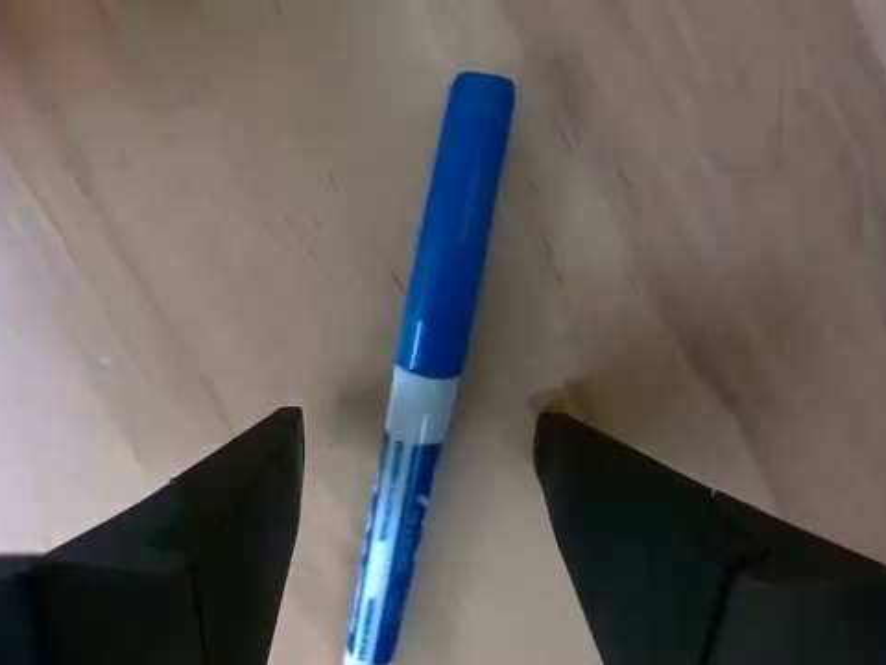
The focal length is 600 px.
### For the fingers to point straight at the blue marker seen at (436,333), how much horizontal and vertical travel is needed? Roughly is fine. Say it as you would aloud.
zero inches left; one inch up

